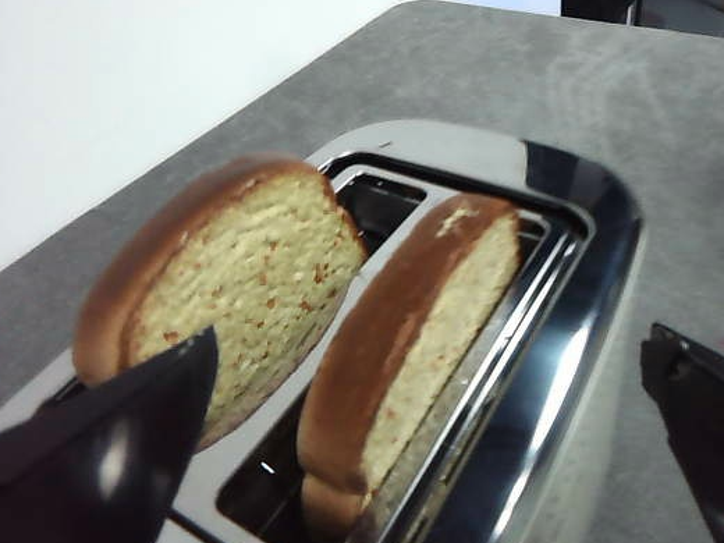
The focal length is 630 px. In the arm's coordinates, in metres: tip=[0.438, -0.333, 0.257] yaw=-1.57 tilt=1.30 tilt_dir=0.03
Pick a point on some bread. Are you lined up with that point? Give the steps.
Bread: pixel (254, 252)
Going straight down, the gripper lands at: (458, 483)
Gap right in the image ≈ -0.062 m
Gap up in the image ≈ 0.072 m
Image right, in the arm's axes = (cos(yaw), sin(yaw)) = (cos(-1.57), sin(-1.57)) = (0.001, -1.000)
Image up, in the arm's axes = (-sin(yaw), cos(yaw)) = (1.000, 0.001)
Move = gap right × image right + gap up × image up = -0.062 × (0.001, -1.000) + 0.072 × (1.000, 0.001) = (0.072, 0.062) m
Goal = tip + move = (0.438, -0.333) + (0.072, 0.062) = (0.510, -0.271) m
Distance to move = √(0.072² + 0.062²) = 0.095 m
Lined up (within 0.02 m)? 0.095 ≥ 0.02, so no
